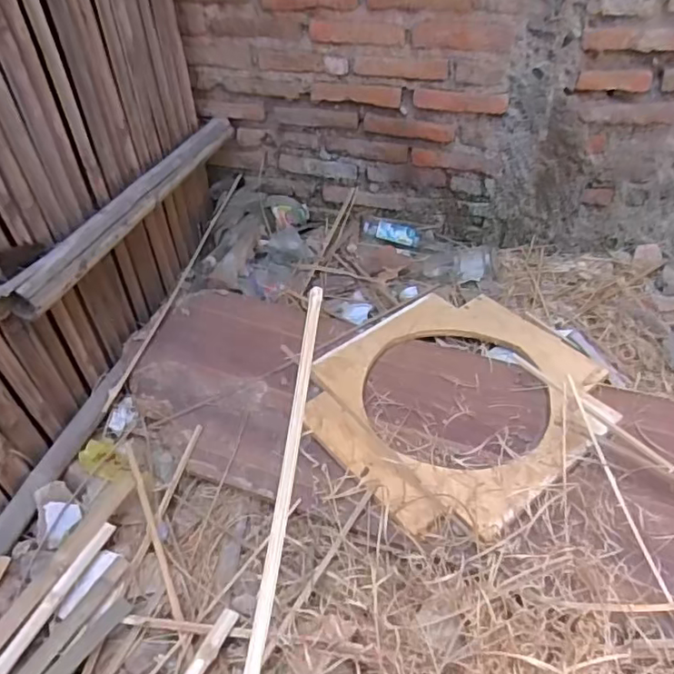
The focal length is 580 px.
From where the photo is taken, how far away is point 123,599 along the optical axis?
0.819 metres

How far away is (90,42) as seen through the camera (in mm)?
966

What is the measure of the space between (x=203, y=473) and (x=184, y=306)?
0.408 metres

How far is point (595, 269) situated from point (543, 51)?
479 millimetres

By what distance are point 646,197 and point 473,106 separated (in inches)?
17.07

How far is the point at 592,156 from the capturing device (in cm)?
124.4

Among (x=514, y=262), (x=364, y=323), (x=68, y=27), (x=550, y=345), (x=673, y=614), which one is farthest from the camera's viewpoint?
(x=514, y=262)

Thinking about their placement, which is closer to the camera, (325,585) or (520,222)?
(325,585)

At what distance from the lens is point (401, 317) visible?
1.177 metres

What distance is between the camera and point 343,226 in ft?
4.745

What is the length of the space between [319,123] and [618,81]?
2.113 ft

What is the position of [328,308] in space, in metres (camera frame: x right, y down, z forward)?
(-0.019, -0.063, 1.266)

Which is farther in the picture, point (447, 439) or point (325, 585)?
point (447, 439)

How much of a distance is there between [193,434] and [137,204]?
17.29 inches

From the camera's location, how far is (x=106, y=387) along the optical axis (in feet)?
3.593

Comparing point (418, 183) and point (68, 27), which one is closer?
point (68, 27)

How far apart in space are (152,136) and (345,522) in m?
0.853

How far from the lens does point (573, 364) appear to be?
1.044 m

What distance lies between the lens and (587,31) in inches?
43.18

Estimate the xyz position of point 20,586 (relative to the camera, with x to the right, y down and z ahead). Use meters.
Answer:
(-0.456, 0.359, 0.829)

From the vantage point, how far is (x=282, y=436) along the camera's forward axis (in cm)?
97.6

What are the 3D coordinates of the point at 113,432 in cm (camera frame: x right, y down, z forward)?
(-41.7, 17.9, 107.5)

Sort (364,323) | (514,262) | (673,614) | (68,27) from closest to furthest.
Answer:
1. (673,614)
2. (68,27)
3. (364,323)
4. (514,262)
